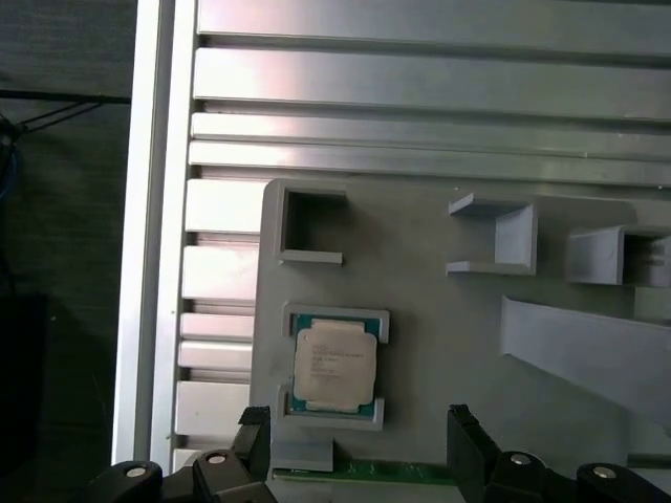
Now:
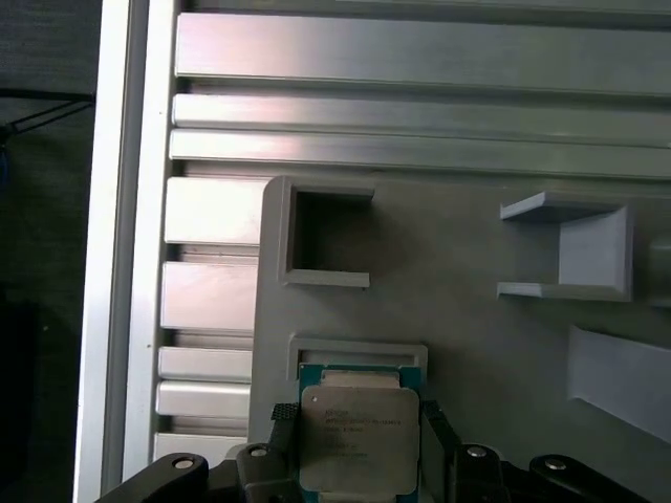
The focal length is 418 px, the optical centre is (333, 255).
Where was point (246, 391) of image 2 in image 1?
[249, 348]
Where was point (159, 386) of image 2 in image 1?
[181, 344]
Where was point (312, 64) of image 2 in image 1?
[305, 89]
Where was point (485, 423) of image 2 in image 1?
[436, 373]
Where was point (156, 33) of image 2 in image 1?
[179, 64]
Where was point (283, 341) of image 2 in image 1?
[279, 307]
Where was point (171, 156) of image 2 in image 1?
[190, 162]
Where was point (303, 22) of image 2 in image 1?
[296, 56]
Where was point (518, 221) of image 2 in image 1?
[463, 215]
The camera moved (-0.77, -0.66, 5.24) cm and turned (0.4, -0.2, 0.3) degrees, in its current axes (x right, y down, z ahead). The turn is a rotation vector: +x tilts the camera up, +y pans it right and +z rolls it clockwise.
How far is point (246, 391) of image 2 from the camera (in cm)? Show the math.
Match in image 1: (249, 348)
Lens distortion: small
Corrected for the turn = (249, 348) rotated by (-0.4, 0.2, -0.3) degrees = (251, 351)
Disparity in y = 351 - 391 = -40 px
Pixels from centre = 351 - 255 = 96 px
Depth = (focal length · move down - pixels from centre · move ahead) / disparity = (418 · (-0.66) - 96 · 5.24) / (-40) = (-275.88 - 503.04) / (-40) = -778.92 / (-40) = 19.5 cm
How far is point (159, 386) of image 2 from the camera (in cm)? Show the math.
Match in image 1: (181, 344)
Lens distortion: small
Corrected for the turn = (181, 344) rotated by (-0.4, 0.2, -0.3) degrees = (183, 348)
Disparity in y = 348 - 386 = -38 px
Pixels from centre = 348 - 255 = 93 px
Depth = (focal length · move down - pixels from centre · move ahead) / disparity = (418 · (-0.66) - 93 · 5.24) / (-38) = (-275.88 - 487.32) / (-38) = -763.2 / (-38) = 20.1 cm
